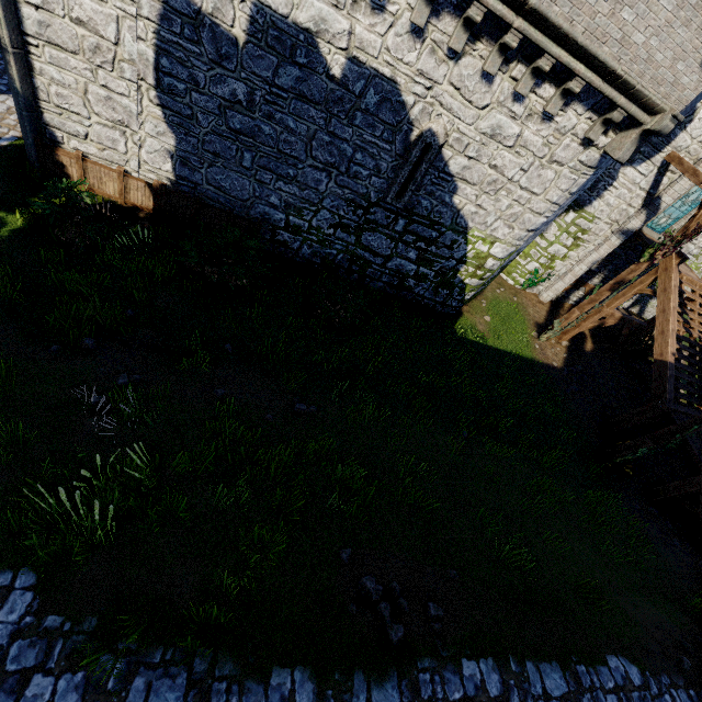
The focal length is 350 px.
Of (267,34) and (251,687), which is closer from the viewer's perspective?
(251,687)

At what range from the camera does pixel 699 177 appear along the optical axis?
41.5 ft

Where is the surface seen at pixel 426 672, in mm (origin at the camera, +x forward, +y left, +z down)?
(5098, -1091, 4676)

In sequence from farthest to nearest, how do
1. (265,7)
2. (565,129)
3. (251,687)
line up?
(565,129)
(265,7)
(251,687)

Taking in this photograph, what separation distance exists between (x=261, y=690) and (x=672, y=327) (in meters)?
17.0

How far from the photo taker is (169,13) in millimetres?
7512

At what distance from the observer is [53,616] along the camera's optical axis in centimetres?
457

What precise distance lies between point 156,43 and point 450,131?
23.8 feet

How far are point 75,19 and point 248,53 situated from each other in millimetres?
3625

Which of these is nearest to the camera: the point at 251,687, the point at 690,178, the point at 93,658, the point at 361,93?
the point at 93,658

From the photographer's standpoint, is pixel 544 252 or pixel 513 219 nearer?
pixel 513 219

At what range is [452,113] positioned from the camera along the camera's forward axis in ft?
29.7

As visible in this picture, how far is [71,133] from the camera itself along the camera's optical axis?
9.29 metres

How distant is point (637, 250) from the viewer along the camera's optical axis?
1739 cm

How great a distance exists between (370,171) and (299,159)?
2027mm

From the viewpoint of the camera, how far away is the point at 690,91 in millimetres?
8359

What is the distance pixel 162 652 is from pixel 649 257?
18.0 m

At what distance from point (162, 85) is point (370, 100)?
5052 mm

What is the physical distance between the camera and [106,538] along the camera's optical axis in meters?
5.25

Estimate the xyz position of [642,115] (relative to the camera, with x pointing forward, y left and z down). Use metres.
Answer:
(8.76, -7.27, -5.87)

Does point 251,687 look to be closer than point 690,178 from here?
Yes

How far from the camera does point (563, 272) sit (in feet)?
60.4

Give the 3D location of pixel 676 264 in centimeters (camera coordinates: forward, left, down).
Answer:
(1391, -1289, -341)
